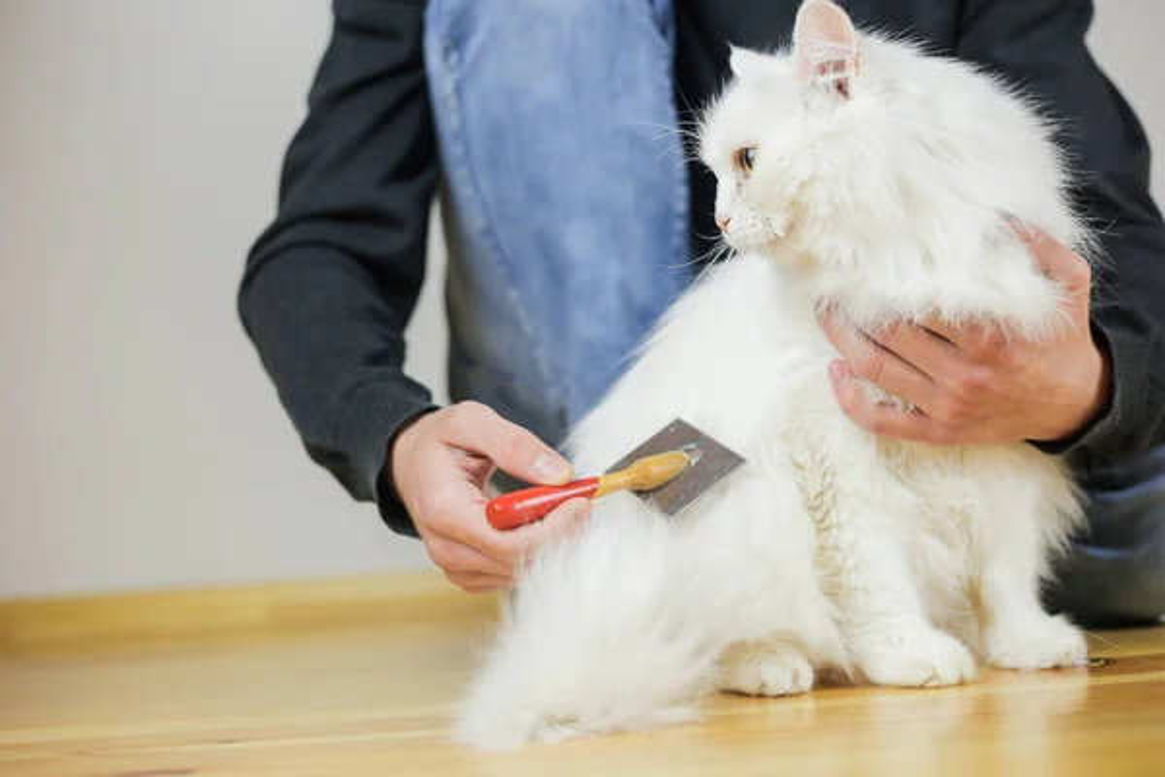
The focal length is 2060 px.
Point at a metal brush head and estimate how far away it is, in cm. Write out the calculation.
Position in the image: (696, 472)
Opposite edges: (608, 472), (734, 451)
Size in the image = √((734 - 608)² + (472 - 451)²) = 128 px
True size ≈ 7.8 cm
Distance = focal length · true size / size in the image = 2060 · 7.8 / 128 = 125.5 cm
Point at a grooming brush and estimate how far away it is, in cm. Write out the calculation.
Position in the image: (637, 474)
Opposite edges: (486, 515), (738, 455)
Size in the image = √((738 - 486)² + (515 - 455)²) = 259 px
True size ≈ 15.7 cm
Distance = focal length · true size / size in the image = 2060 · 15.7 / 259 = 124.9 cm
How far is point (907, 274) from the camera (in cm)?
123.3
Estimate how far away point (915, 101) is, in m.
1.230
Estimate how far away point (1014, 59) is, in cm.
152.7
